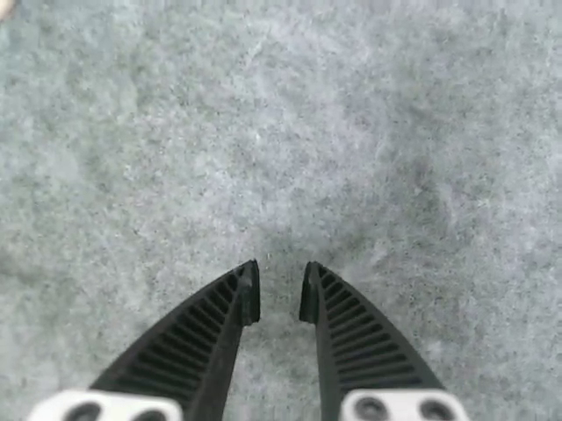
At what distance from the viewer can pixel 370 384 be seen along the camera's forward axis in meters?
0.087

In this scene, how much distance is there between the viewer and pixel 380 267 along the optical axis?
0.154m

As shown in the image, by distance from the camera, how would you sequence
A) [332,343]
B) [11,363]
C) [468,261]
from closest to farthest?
[332,343], [11,363], [468,261]

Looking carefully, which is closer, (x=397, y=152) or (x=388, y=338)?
(x=388, y=338)

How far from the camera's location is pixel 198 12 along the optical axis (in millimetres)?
154

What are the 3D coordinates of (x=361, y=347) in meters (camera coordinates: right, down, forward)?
(0.018, 0.034, 0.099)

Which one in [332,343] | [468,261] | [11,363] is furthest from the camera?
[468,261]

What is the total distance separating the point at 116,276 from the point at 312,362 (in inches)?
3.04

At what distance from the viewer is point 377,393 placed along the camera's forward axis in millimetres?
79

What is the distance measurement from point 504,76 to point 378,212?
0.081m

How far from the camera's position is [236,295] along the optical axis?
0.110m

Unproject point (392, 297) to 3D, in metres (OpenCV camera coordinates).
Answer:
(0.040, 0.034, 0.153)

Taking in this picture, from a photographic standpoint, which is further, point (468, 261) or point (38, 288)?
point (468, 261)

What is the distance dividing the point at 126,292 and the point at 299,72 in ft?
0.346

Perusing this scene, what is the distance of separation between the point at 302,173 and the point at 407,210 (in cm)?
4.4

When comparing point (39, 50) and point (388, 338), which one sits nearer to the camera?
point (388, 338)

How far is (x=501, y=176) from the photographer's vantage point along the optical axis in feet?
0.538

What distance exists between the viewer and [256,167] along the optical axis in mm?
152

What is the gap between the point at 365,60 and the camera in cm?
16.1

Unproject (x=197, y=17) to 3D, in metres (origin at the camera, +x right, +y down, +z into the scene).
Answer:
(-0.036, -0.075, 0.154)

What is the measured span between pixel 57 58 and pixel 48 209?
0.055 m

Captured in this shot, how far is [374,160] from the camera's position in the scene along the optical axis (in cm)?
15.8

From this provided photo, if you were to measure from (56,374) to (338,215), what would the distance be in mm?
114
